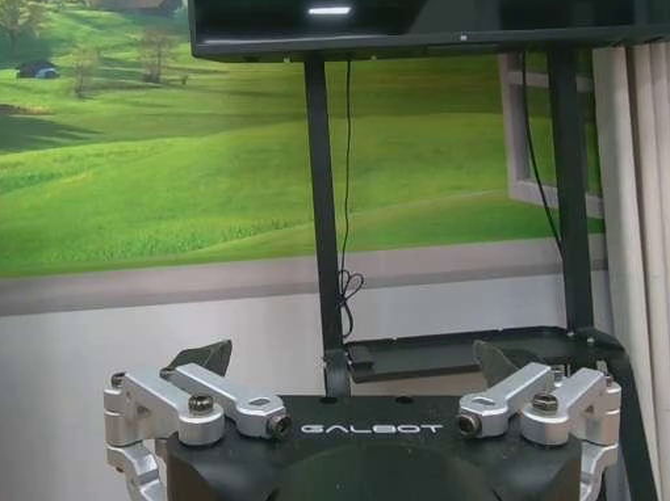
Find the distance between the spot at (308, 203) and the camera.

1143 millimetres.

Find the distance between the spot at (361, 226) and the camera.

1149 millimetres.

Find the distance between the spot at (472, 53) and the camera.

962 millimetres.

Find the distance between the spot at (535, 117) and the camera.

1147 millimetres.

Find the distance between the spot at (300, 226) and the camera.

1145 millimetres.

